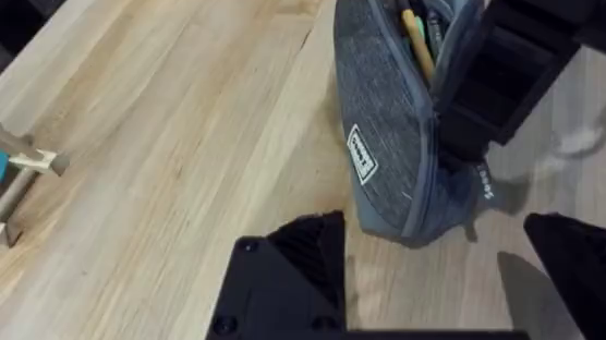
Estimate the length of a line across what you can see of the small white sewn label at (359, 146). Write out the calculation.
Real size ≈ 3.8 cm
Edge pixels: (352, 126), (370, 177)
Size in the image = sqrt((370 - 352)^2 + (177 - 126)^2) = 54 px
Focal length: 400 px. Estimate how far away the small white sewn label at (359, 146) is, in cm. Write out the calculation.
Distance from the camera = focal length * real size / size in the image = 400 * 3.8 / 54 = 28.1 cm
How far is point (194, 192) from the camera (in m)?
0.32
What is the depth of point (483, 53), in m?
0.16
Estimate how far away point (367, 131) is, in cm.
25.4
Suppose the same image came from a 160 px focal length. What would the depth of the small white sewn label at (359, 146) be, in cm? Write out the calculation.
Distance from the camera = focal length * real size / size in the image = 160 * 3.8 / 54 = 11.3 cm
